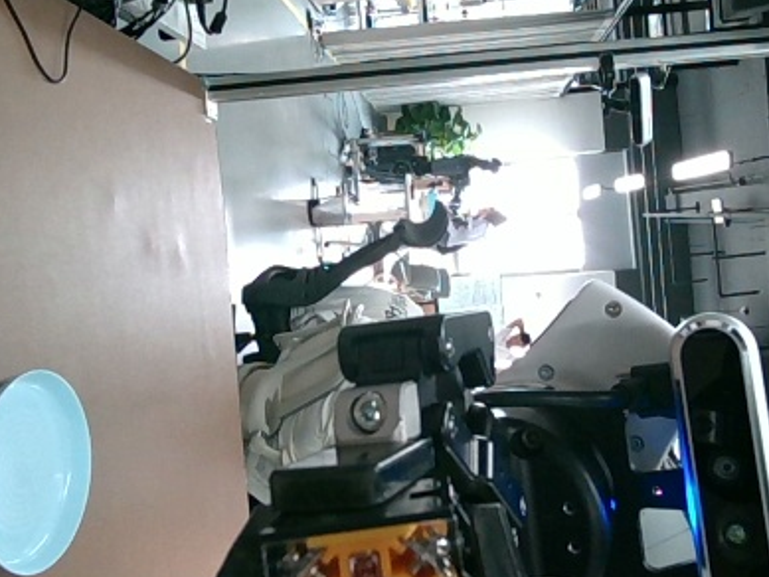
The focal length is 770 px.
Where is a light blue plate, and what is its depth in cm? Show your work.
Location: (24, 465)
Endpoints: (25, 374), (25, 574)
Size in pixels = 574 - 374 = 200 px
Physical size ~ 18.2 cm
Depth = focal length * physical size / size in pixels = 770 * 18.2 / 200 = 70.1 cm
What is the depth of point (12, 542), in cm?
68.8
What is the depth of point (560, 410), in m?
0.267
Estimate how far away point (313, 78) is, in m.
1.365
